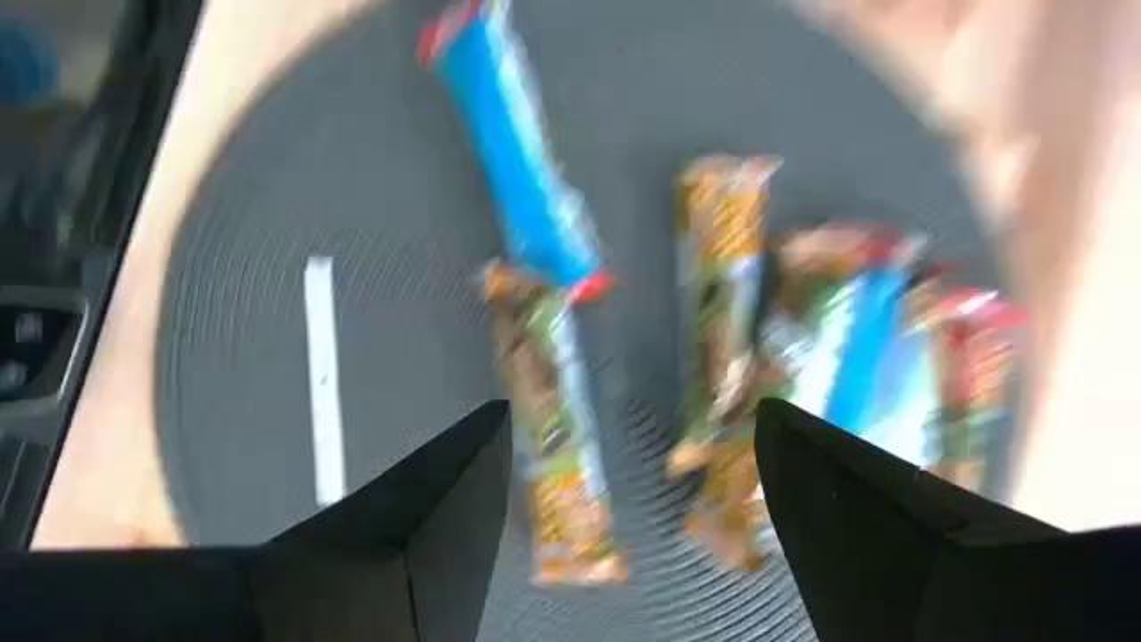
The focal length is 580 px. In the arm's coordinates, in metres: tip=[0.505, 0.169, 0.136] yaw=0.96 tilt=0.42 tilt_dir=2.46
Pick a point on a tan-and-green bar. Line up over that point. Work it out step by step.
Tan-and-green bar: pixel (557, 437)
Where the gripper would land: (593, 384)
Gap right in the picture ≈ -0.015 m
Gap up in the picture ≈ -0.018 m
Picture right, in the arm's axes = (cos(yaw), sin(yaw)) = (cos(0.96), sin(0.96)) = (0.574, 0.819)
Picture up, in the arm's axes = (-sin(yaw), cos(yaw)) = (-0.819, 0.574)
Move = gap right * picture right + gap up * picture up = -0.015 * (0.574, 0.819) + (-0.018) * (-0.819, 0.574) = (0.006, -0.023) m
Target = tip + move = (0.505, 0.169) + (0.006, -0.023) = (0.511, 0.146) m
Length of the move = sqrt(0.006^2 + (-0.023)^2) = 0.024 m
Already lined up (within 0.02 m)? 0.024 >= 0.02, so no
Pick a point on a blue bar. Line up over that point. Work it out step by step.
Blue bar: pixel (517, 161)
Where the gripper would land: (593, 384)
Gap right in the picture ≈ -0.031 m
Gap up in the picture ≈ 0.084 m
Picture right, in the arm's axes = (cos(yaw), sin(yaw)) = (cos(0.96), sin(0.96)) = (0.574, 0.819)
Picture up, in the arm's axes = (-sin(yaw), cos(yaw)) = (-0.819, 0.574)
Move = gap right * picture right + gap up * picture up = -0.031 * (0.574, 0.819) + 0.084 * (-0.819, 0.574) = (-0.087, 0.023) m
Target = tip + move = (0.505, 0.169) + (-0.087, 0.023) = (0.418, 0.192) m
Length of the move = sqrt((-0.087)^2 + 0.023^2) = 0.090 m
Already lined up (within 0.02 m)? 0.090 >= 0.02, so no
